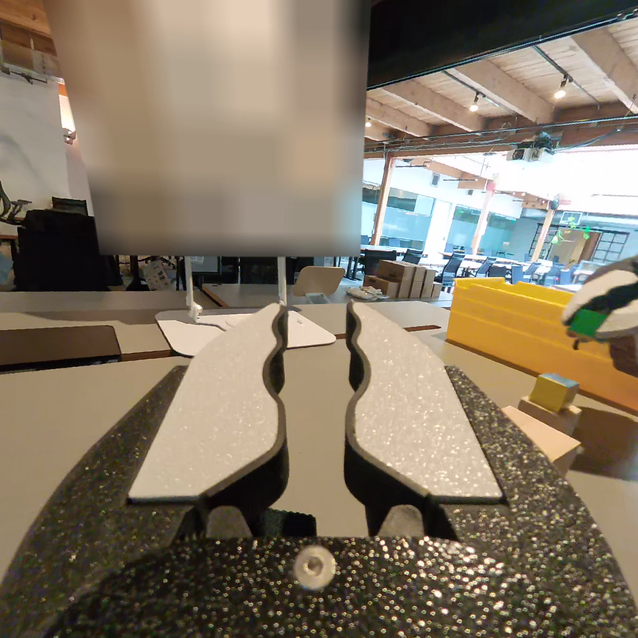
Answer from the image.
Between point (12, 370) and point (28, 330), how much farther out is the latter? Round it. Answer in a sentence. -> The depth gap between point (12, 370) and the farther point (28, 330) is 7 centimetres.
What's the distance from my viewpoint to point (404, 32)? Round it. Answer in a sentence. -> Point (404, 32) sits 279 centimetres from the camera.
Is point (571, 382) nearer to the camera than point (456, 7), or the other way round? Answer in a sentence. -> In this photo, of point (456, 7) and point (571, 382), the one closer to the camera is point (571, 382).
camera to point (509, 50) longer than camera to point (163, 344)? Return a boolean. -> true
Judging from the image, how far is point (571, 382) from point (404, 32)? Round it. Answer in a sentence. -> The actual distance between point (571, 382) and point (404, 32) is close to 339 centimetres.
